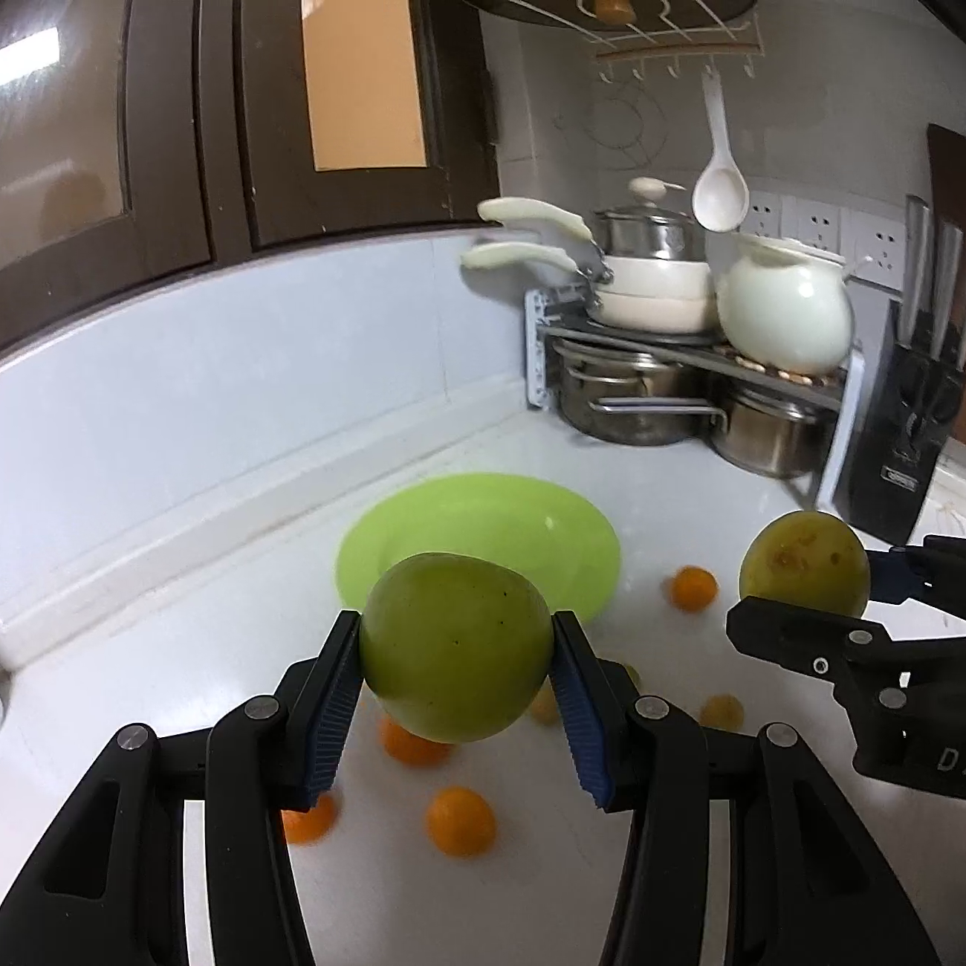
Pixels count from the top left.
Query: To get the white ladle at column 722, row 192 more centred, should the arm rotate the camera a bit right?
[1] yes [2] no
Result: [1]
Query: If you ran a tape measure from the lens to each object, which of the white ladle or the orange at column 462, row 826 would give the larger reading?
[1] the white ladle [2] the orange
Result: [1]
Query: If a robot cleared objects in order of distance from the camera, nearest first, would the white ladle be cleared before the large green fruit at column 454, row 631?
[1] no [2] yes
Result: [1]
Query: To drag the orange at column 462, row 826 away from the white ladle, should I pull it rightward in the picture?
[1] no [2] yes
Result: [1]
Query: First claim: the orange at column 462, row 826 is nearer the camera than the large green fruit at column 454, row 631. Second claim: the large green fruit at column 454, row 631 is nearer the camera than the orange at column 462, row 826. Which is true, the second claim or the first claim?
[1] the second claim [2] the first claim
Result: [1]
